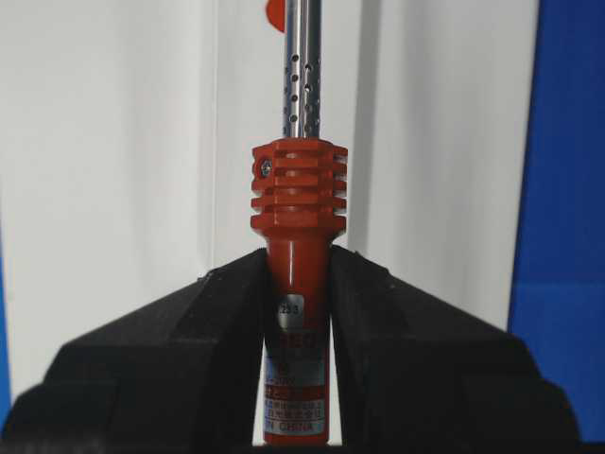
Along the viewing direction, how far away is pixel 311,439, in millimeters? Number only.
145
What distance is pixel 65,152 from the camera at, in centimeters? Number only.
25.8
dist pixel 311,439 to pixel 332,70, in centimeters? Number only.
16.9
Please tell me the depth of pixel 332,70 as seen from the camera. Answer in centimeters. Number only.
26.4
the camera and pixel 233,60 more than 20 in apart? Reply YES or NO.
NO
